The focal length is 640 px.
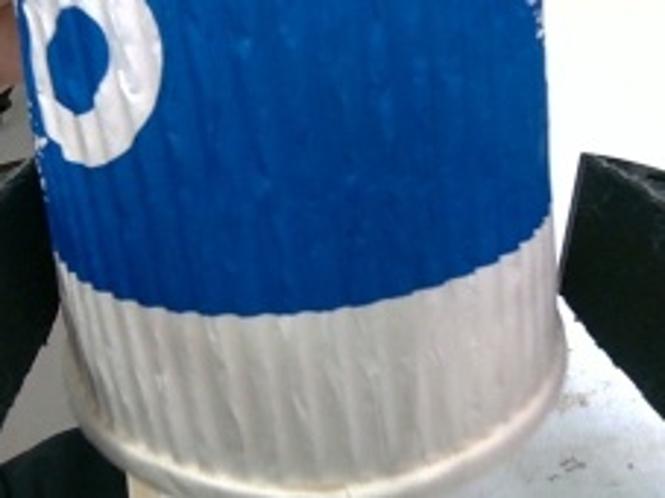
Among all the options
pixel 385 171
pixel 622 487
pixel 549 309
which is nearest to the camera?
pixel 385 171

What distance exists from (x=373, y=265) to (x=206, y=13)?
32 millimetres

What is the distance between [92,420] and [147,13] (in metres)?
0.055

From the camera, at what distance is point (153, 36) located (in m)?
0.062

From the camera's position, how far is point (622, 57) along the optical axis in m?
0.519

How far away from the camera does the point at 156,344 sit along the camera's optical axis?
74mm

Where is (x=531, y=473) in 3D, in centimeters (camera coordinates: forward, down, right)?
(26.5, 8.8, 7.8)

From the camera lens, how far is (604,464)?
0.873 feet

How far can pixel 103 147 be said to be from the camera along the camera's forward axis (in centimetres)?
6.8

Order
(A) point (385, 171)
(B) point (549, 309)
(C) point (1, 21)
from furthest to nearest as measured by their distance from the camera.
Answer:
(C) point (1, 21) → (B) point (549, 309) → (A) point (385, 171)

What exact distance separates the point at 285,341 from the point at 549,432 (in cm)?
23.7

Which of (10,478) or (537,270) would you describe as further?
(10,478)

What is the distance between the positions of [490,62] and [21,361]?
71mm

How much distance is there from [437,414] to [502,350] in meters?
0.012

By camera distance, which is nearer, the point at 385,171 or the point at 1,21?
the point at 385,171

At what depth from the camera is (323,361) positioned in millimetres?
73

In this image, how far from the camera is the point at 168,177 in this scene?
0.067 metres

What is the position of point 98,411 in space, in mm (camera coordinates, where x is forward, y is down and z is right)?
(84, 22, -32)

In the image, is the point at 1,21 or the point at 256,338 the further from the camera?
the point at 1,21

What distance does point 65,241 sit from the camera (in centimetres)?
7.6

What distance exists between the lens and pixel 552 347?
0.091m

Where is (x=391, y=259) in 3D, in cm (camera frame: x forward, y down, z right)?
(7.1, 0.1, 0.6)

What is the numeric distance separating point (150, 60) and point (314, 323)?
0.110 ft
